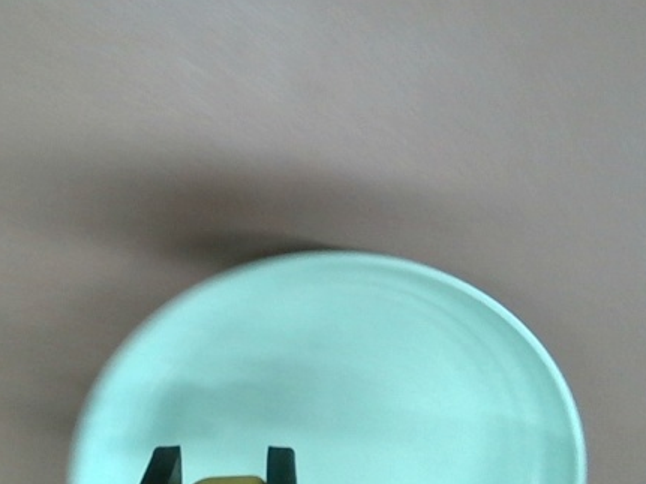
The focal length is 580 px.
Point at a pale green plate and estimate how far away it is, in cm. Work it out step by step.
Position in the image: (426, 412)
Edge pixels: (109, 363), (584, 453)
Apparent size = √((584 - 109)² + (453 - 363)²) = 483 px
Physical size ≈ 18.3 cm
Distance = focal length · physical size / apparent size = 580 · 18.3 / 483 = 22.0 cm
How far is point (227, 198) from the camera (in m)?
0.222
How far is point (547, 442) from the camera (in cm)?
22.9
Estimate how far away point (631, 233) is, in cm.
22.6
